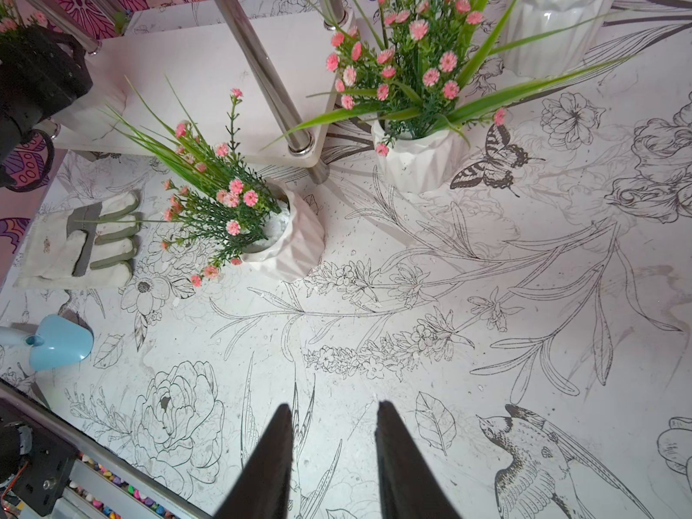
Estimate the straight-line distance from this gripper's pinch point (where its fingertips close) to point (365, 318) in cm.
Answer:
21.9

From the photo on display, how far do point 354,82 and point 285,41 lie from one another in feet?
0.790

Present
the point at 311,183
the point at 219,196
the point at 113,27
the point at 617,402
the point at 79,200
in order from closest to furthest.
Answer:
1. the point at 219,196
2. the point at 617,402
3. the point at 311,183
4. the point at 79,200
5. the point at 113,27

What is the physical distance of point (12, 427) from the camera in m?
0.372

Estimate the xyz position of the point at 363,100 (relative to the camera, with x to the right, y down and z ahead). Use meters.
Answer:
(0.013, -0.117, 0.228)

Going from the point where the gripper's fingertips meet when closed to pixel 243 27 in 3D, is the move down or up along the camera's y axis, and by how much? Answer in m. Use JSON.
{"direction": "up", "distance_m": 0.201}

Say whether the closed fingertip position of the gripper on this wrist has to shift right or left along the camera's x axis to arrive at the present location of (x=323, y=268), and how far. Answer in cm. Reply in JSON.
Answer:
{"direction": "left", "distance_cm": 2.4}

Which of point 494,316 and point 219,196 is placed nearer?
point 219,196

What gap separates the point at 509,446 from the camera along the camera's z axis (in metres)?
0.255

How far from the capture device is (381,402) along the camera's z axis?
0.289 metres

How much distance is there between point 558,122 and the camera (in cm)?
31.5

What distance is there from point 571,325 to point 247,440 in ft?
1.093

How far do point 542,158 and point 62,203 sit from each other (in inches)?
29.40

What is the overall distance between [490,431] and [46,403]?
56.9 centimetres

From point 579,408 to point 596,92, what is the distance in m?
0.290

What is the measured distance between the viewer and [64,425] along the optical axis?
379mm

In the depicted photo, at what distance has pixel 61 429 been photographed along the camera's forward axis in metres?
0.376

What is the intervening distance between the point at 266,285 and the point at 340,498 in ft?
0.709

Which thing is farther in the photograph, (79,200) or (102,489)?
(79,200)

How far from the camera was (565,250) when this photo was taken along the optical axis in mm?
283

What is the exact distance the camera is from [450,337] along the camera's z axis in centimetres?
28.8

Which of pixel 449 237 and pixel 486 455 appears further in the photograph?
pixel 449 237

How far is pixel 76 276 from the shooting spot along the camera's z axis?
1.441 ft

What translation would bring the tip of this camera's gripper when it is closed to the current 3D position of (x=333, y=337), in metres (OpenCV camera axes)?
(-0.011, 0.030, 0.221)

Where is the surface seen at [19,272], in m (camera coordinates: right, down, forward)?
(-0.567, 0.021, 0.479)

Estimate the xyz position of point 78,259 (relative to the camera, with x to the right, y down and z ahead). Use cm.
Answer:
(-43.0, 0.0, 44.8)

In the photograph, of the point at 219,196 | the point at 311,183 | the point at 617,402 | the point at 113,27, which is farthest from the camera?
the point at 113,27
